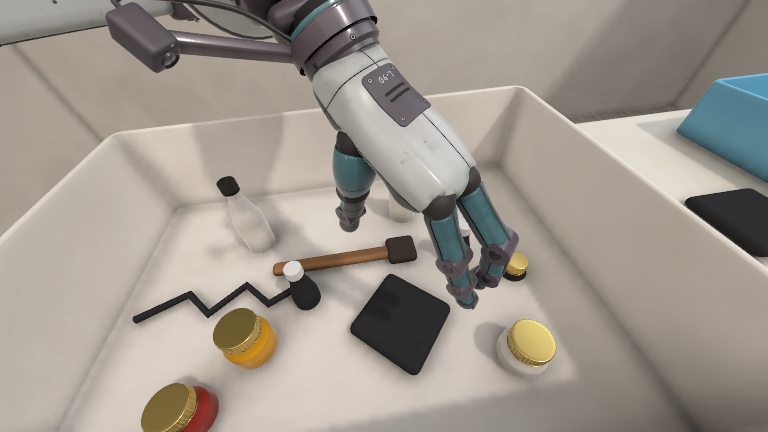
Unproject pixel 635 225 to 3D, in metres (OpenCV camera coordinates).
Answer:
(0.307, 0.012, 0.329)

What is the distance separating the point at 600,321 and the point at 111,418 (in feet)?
2.122

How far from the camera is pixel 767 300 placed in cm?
22.7

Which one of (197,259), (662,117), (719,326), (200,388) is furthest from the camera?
(662,117)

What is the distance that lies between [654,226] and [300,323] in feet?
1.526

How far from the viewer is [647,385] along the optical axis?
12.83 inches

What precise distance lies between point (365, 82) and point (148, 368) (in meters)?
0.468

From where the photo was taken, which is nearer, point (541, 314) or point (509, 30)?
point (541, 314)

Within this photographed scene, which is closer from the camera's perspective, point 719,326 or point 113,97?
point 719,326

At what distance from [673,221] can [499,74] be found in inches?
79.31

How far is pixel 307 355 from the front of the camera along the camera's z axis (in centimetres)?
36.8

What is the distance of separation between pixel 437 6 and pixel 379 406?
1.969 m

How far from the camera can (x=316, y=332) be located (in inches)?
15.32

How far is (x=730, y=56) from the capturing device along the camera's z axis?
1962mm

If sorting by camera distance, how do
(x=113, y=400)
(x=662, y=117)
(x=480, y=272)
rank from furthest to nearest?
1. (x=662, y=117)
2. (x=113, y=400)
3. (x=480, y=272)

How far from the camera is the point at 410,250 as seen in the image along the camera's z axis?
456mm

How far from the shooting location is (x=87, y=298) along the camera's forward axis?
0.375 metres

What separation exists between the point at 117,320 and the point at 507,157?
75.2 centimetres

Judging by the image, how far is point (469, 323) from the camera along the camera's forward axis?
1.270ft

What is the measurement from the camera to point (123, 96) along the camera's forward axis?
167.5 centimetres

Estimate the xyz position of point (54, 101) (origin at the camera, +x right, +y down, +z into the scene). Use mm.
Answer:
(-1945, -676, 1594)

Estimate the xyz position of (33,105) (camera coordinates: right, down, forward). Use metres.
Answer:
(-1.927, -0.607, 1.485)

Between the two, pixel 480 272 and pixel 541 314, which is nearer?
pixel 480 272
